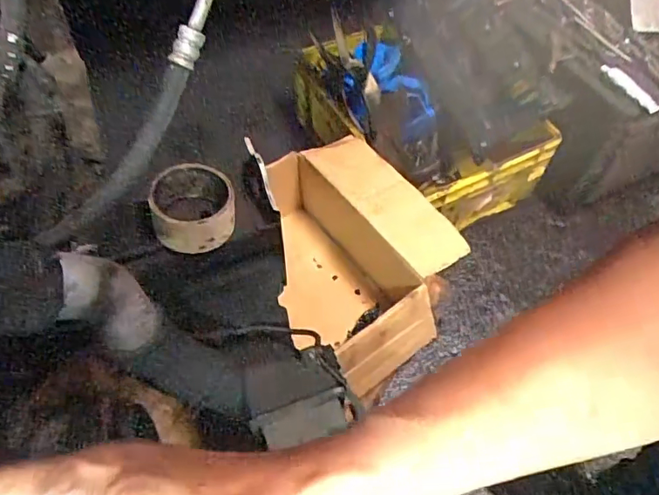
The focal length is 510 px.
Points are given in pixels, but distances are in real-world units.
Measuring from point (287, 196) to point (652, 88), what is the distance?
815 mm

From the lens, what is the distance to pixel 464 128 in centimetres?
129.7

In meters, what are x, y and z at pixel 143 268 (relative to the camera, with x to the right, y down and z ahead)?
(-0.211, 0.024, 0.582)

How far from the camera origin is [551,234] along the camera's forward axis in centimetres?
127.2

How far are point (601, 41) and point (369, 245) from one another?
0.71 meters

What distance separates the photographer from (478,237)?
1.25 m

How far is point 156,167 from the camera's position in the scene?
95.0cm

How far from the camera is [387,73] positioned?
132.3 cm

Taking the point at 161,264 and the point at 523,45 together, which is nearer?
the point at 161,264

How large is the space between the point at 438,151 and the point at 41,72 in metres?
0.94

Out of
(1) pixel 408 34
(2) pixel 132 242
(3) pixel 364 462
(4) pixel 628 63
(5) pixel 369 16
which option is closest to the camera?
(3) pixel 364 462

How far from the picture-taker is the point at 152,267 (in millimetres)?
585

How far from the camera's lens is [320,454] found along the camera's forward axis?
0.23 metres

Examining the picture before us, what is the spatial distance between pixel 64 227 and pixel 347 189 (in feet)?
1.97

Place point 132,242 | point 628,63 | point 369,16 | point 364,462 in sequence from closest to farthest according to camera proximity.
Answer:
1. point 364,462
2. point 132,242
3. point 628,63
4. point 369,16

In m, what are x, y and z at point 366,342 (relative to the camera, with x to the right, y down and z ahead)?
(0.065, 0.167, 0.896)

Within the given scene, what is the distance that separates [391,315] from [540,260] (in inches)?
21.27

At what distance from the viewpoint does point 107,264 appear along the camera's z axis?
1.443 feet

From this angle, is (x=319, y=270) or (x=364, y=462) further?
(x=319, y=270)

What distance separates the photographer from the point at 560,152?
49.13 inches

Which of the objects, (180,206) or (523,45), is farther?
(523,45)

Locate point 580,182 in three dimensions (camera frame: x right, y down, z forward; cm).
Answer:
(63.2, -16.3, 129.0)

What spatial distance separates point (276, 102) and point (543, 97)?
61.6cm
